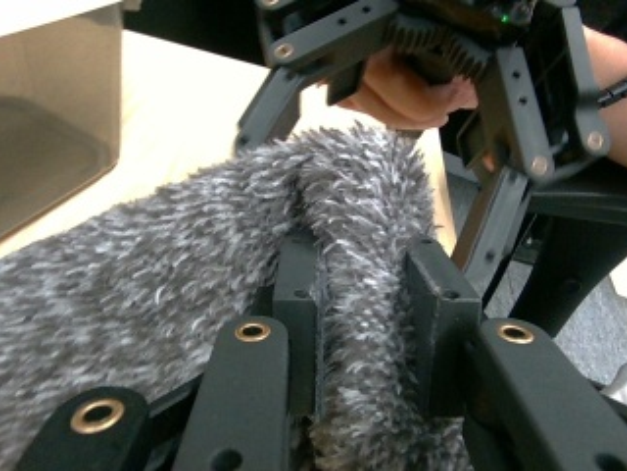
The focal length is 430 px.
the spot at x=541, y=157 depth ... 13.3 cm
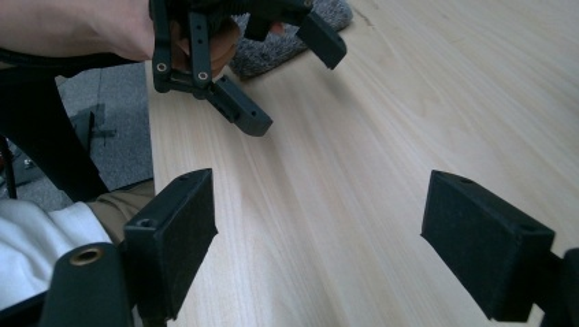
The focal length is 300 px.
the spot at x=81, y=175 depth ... 46.6 cm
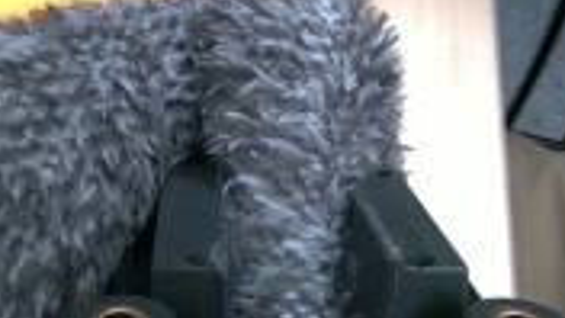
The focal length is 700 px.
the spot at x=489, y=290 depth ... 21.9 cm
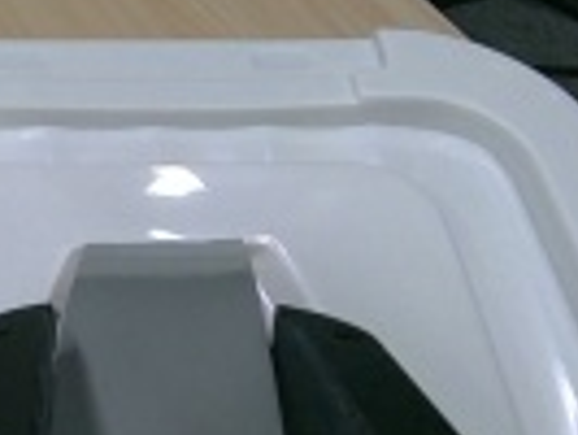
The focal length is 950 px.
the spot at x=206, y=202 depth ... 17.7 cm
